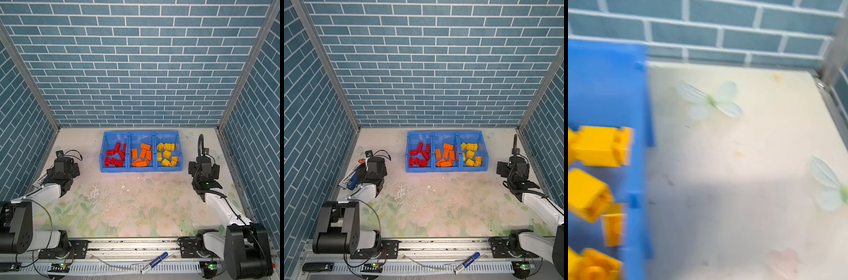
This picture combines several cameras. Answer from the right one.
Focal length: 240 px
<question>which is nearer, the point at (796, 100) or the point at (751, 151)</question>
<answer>The point at (751, 151) is closer to the camera.</answer>
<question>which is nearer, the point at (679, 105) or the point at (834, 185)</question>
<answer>The point at (834, 185) is closer to the camera.</answer>
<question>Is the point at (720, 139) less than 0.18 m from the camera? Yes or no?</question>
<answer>No.</answer>
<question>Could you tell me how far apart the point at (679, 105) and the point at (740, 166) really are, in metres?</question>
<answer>~0.137 m</answer>
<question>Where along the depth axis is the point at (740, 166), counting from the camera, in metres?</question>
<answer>Close to 0.337 m.</answer>
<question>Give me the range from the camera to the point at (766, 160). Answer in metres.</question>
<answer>The depth is 0.349 m.</answer>
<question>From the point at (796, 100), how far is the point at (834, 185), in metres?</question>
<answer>About 0.166 m.</answer>
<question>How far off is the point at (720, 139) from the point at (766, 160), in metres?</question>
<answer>Estimated: 0.075 m.</answer>
